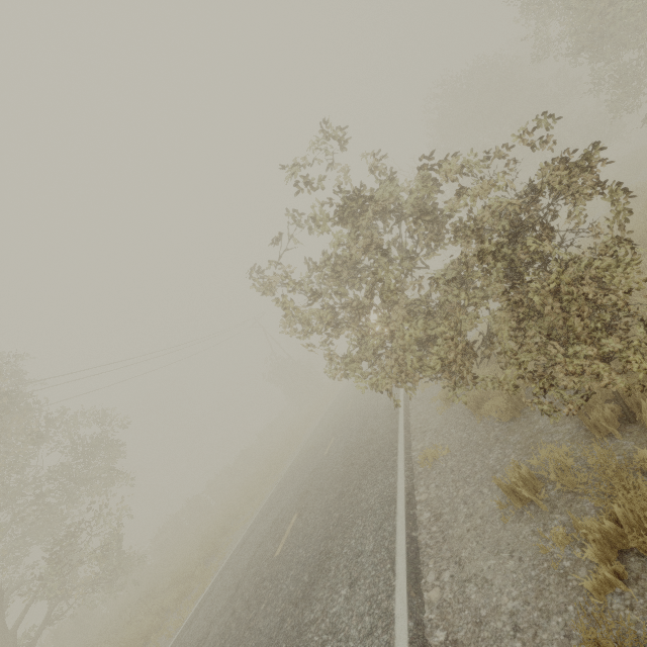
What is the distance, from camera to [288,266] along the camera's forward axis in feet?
23.7

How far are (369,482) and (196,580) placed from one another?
832 centimetres

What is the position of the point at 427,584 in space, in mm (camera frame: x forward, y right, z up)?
(4164, 1334, -3364)

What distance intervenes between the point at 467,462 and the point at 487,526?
163 cm

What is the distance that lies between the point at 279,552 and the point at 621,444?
7.17m

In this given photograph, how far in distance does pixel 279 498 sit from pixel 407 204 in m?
11.0

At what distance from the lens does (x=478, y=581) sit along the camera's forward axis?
374 cm

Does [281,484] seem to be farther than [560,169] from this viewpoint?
Yes

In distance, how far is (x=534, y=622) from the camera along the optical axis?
9.82 feet

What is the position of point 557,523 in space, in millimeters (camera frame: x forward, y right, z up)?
(3658, 2646, -2258)

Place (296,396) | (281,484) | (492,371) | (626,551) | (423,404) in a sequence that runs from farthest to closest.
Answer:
(296,396) > (281,484) > (423,404) > (492,371) > (626,551)

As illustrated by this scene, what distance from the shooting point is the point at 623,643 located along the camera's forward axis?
7.28 ft

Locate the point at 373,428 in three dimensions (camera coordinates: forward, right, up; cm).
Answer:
(1109, 172, -359)

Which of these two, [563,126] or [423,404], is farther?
[563,126]

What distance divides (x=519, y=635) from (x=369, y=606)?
2.01 m

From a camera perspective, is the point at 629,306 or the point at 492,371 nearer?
the point at 629,306

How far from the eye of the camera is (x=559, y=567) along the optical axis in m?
3.24

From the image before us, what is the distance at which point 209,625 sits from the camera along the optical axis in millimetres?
7105

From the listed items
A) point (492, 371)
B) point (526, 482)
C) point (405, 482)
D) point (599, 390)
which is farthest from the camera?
point (492, 371)

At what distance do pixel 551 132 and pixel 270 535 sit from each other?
101 ft
